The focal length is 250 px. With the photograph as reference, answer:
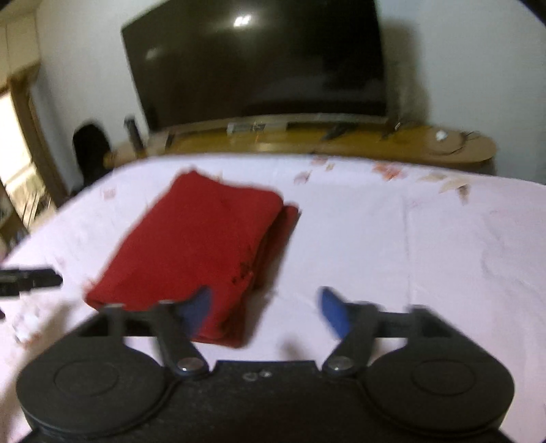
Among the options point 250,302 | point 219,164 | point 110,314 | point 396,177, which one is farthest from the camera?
point 219,164

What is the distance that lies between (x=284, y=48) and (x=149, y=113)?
0.806m

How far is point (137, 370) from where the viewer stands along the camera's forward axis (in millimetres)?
49

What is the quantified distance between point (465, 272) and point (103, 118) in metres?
2.307

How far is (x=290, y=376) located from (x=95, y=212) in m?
0.648

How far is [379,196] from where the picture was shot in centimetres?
37.9

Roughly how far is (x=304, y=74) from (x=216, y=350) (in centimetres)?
91.7

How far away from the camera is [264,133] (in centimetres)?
100.2

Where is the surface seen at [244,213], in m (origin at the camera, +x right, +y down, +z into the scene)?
(-0.035, -0.027, 0.327)

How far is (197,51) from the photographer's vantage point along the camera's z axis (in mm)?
841

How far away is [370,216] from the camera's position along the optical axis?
347 millimetres

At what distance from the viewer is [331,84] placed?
2.564 feet

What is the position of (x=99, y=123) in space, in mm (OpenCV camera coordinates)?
(-1456, -941, 1616)

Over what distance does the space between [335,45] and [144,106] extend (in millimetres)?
1004

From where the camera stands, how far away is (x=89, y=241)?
0.425 meters

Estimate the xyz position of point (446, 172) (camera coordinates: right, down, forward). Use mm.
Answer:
(361, -128, 418)

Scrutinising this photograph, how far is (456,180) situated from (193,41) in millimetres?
1085

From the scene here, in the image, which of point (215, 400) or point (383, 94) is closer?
point (215, 400)

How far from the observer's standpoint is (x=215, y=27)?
747mm

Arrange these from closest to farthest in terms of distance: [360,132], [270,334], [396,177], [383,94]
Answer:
[270,334], [396,177], [383,94], [360,132]

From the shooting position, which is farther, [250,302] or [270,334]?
[250,302]

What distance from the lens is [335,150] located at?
774 millimetres
